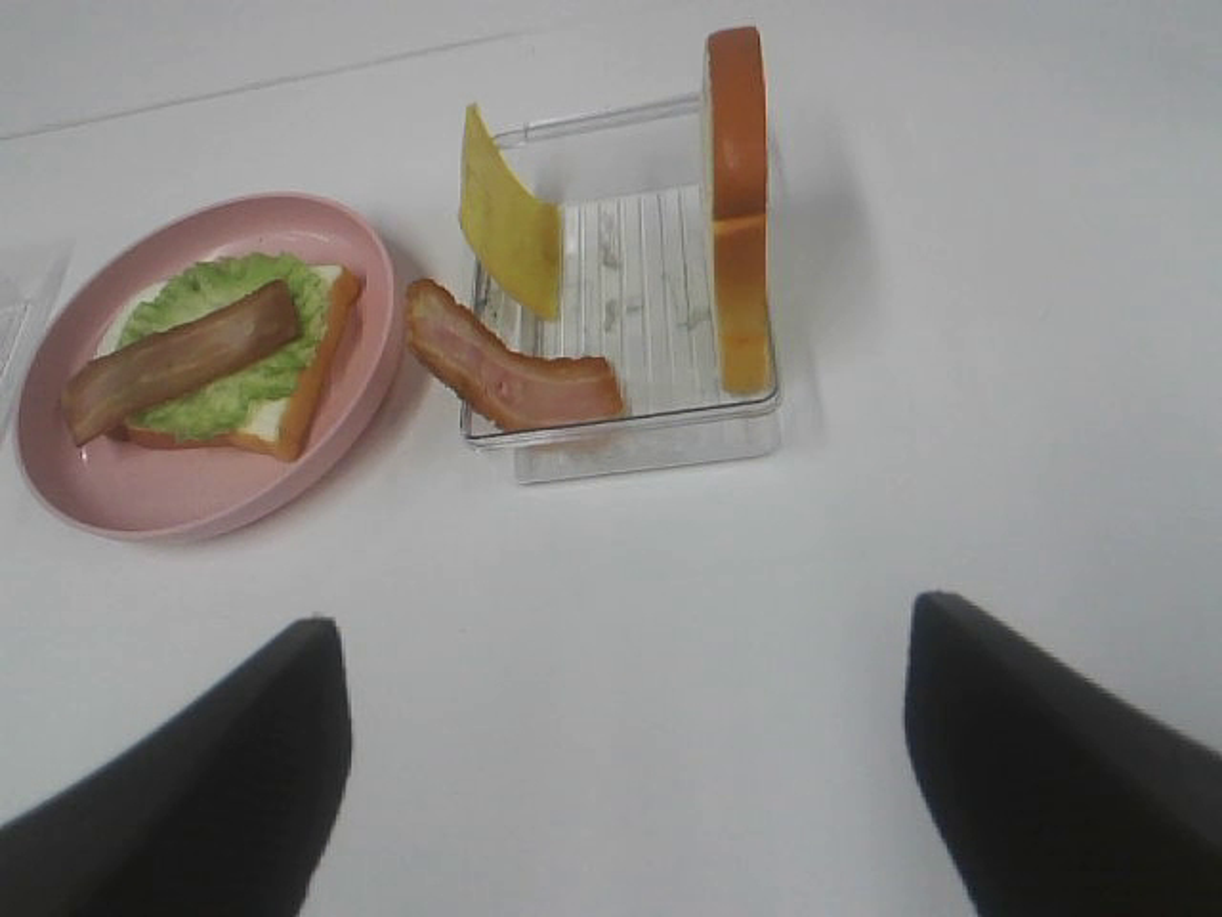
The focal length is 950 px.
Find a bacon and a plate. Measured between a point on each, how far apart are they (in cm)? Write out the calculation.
Bacon: pixel (167, 363), depth ~ 47.6 cm
Plate: pixel (125, 491), depth ~ 47.1 cm
Offset across the image ~ 6.5 cm
Depth offset = 47.6 - 47.1 = 0.5 cm
Straight-line distance = sqrt(offset across the image**2 + depth offset**2) = sqrt(6.5**2 + 0.5**2) = 6.5 cm
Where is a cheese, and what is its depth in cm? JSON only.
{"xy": [510, 228], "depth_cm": 47.0}
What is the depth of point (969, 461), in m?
0.39
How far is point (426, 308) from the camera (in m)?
0.38
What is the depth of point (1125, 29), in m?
0.50
